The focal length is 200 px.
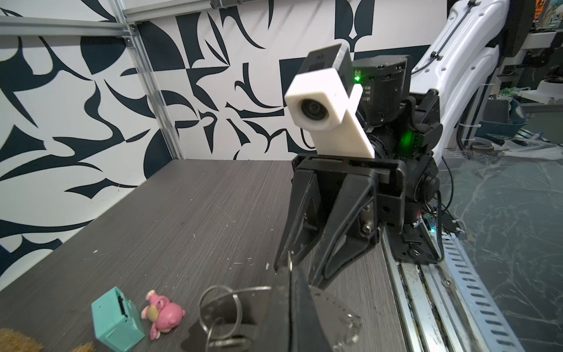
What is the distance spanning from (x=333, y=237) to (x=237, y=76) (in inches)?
25.31

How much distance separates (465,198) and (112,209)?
90.8cm

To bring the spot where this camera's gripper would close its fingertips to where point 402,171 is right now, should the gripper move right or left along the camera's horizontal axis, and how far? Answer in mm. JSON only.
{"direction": "right", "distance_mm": 85}

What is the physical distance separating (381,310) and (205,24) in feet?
2.548

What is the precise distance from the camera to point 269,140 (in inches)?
28.98

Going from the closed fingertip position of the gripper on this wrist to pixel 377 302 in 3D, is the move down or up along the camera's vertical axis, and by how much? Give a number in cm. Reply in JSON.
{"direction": "down", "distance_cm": 13.9}

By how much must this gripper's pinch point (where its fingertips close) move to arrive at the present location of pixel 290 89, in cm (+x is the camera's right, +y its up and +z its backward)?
(0.2, 9.8, -3.2)

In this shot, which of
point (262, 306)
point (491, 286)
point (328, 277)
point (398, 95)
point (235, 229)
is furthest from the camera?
point (235, 229)

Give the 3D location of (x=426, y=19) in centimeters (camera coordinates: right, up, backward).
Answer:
(35.0, 35.3, -50.0)

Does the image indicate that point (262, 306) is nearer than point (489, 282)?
Yes

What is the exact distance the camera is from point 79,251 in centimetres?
43.4

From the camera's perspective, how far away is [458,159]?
57.7cm

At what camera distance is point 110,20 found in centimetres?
58.9

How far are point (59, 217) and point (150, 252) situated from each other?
0.941ft

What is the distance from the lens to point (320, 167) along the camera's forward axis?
0.560ft

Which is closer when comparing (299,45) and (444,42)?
(444,42)

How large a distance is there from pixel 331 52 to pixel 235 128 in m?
0.659

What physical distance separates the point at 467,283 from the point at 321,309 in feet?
1.131

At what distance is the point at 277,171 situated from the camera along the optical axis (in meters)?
0.633

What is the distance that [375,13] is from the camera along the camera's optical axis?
0.512 m

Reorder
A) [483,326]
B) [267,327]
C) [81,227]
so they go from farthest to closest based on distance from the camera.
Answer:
[81,227]
[483,326]
[267,327]

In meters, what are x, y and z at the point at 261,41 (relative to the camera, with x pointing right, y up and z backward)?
(-0.083, 0.353, -0.587)

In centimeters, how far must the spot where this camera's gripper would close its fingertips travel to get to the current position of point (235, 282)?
29.6

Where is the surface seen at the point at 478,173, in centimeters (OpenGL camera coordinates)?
(49.9, -1.4, -51.6)

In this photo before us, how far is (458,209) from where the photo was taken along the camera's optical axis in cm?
42.4

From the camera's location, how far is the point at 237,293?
10.5cm

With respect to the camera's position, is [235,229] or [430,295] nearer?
[430,295]
